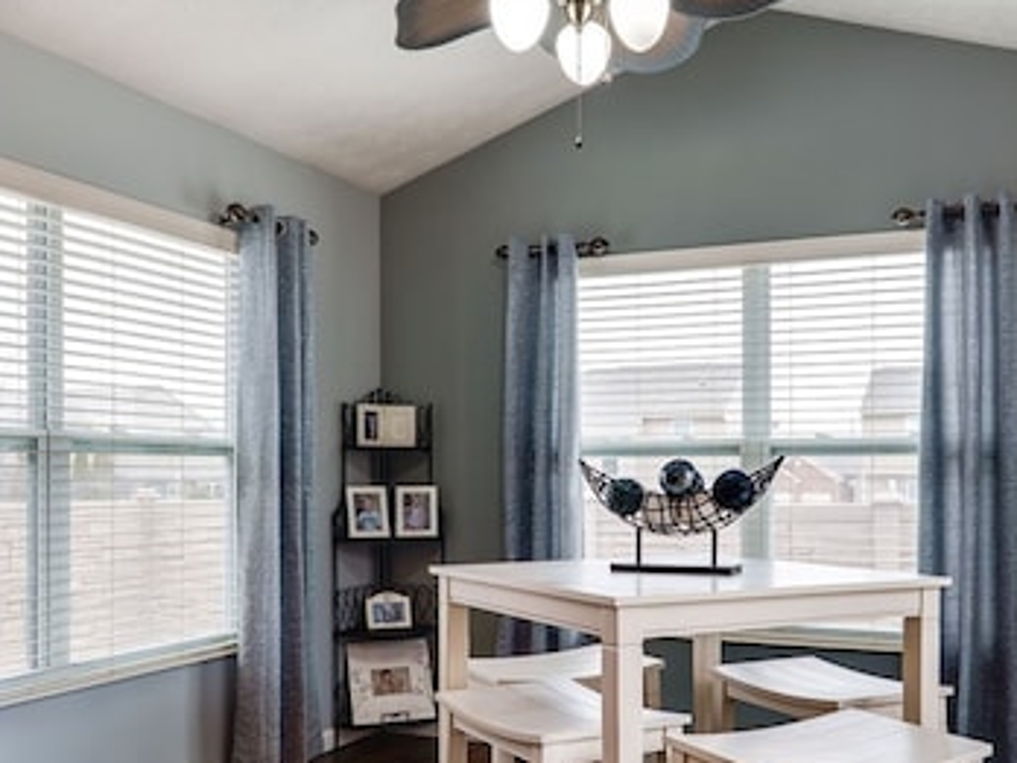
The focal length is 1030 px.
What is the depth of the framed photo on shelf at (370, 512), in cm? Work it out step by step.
Opposite edges: (367, 484), (367, 540)
Actual span ≈ 22.9 cm
Span in the image = 540 - 484 = 56 px
Depth = focal length * actual span / span in the image = 1030 * 22.9 / 56 = 421.2 cm
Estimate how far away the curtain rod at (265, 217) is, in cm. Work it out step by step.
Opposite edges: (213, 216), (318, 232)
Actual span ≈ 37.8 cm
Span in the image = sqrt((318 - 213)^2 + (232 - 216)^2) = 106 px
Depth = focal length * actual span / span in the image = 1030 * 37.8 / 106 = 367.3 cm
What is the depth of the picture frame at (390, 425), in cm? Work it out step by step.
Opposite edges: (354, 425), (419, 425)
Actual span ≈ 27.0 cm
Span in the image = 419 - 354 = 65 px
Depth = focal length * actual span / span in the image = 1030 * 27.0 / 65 = 427.8 cm
